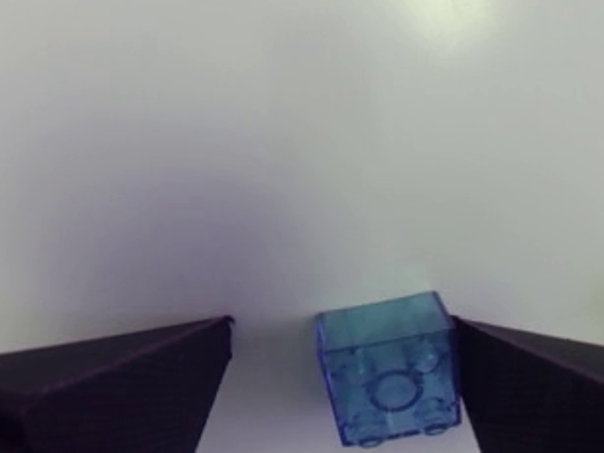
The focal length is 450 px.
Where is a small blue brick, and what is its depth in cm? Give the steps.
Position in the image: (386, 341)
Endpoints: (325, 384), (453, 359)
Size in pixels = √((453 − 325)² + (384 − 359)²) = 130 px
Actual size ≈ 3.2 cm
Depth = focal length × actual size ÷ size in pixels = 450 × 3.2 ÷ 130 = 11.1 cm
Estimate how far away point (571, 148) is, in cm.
10.4
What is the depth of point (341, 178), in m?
0.104
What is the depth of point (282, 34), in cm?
9.4
